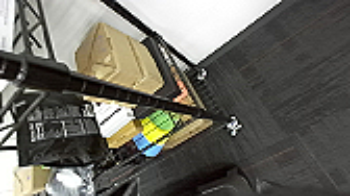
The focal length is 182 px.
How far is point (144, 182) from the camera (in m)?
1.271
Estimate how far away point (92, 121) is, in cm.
67.6
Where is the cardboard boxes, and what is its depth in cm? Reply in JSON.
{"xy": [117, 57], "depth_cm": 46.6}
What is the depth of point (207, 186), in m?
0.832
